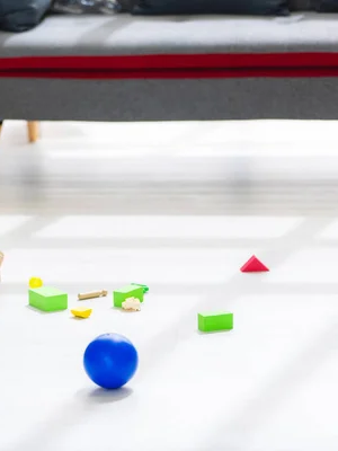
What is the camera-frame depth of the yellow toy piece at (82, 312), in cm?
303.1
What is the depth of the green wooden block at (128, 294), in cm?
308.8
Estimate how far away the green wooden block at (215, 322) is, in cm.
292.8
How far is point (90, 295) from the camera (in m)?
3.149
